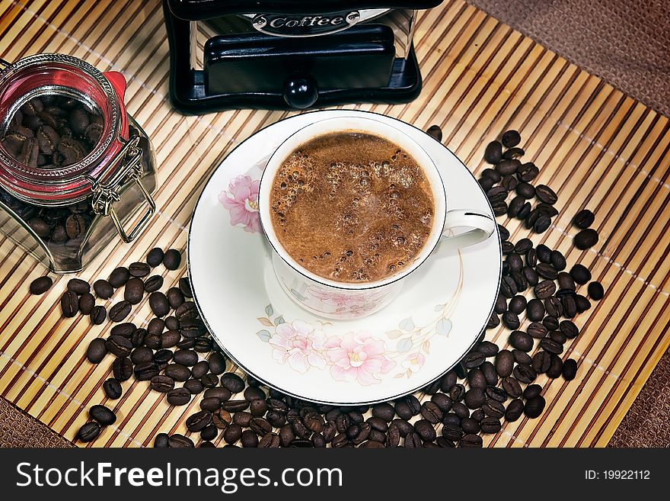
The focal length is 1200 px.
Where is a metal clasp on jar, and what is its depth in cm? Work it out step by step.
Location: (115, 184)
Edge pixels: (123, 241), (126, 142)
Size in the image = sqrt((126 - 123)^2 + (241 - 142)^2) = 99 px
True size ≈ 4.3 cm
Depth = focal length * true size / size in the image = 1200 * 4.3 / 99 = 52.1 cm
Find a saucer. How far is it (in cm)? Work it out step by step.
Location: (309, 336)
Edge pixels: (188, 249), (480, 332)
Size in the image = sqrt((480 - 188)^2 + (332 - 249)^2) = 304 px
True size ≈ 14.0 cm
Depth = focal length * true size / size in the image = 1200 * 14.0 / 304 = 55.3 cm
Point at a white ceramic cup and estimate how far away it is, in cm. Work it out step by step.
Location: (377, 290)
Edge pixels: (272, 260), (482, 212)
Size in the image = sqrt((482 - 272)^2 + (260 - 212)^2) = 215 px
True size ≈ 9.2 cm
Depth = focal length * true size / size in the image = 1200 * 9.2 / 215 = 51.3 cm
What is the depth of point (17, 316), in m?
0.583
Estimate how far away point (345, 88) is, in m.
0.594
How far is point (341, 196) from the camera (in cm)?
51.3
